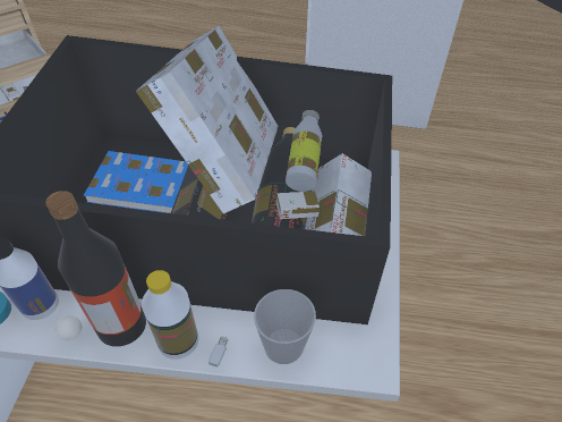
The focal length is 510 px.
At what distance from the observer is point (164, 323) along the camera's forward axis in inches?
28.43

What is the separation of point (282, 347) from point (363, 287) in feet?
0.492

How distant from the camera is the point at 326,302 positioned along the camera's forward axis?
80.9 cm

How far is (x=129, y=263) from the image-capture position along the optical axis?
0.801 m

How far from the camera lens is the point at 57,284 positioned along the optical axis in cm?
87.9

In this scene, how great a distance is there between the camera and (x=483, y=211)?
1.938 meters

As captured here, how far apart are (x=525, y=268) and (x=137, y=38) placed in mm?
2112

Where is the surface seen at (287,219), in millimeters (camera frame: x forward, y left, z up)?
(828, -11, -14)

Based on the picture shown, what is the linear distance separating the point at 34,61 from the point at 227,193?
1.677m

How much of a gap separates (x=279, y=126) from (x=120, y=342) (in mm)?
509

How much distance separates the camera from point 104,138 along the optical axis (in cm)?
113.4

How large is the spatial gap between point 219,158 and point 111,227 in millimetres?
177

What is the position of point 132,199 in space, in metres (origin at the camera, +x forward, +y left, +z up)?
(0.997, 0.278, 0.021)

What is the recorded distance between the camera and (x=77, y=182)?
1.052m

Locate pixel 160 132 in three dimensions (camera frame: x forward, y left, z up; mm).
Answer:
(1118, 252, 165)

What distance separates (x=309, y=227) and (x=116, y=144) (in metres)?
0.511

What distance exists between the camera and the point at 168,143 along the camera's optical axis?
1129 millimetres

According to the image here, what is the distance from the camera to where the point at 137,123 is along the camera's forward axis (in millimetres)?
1109
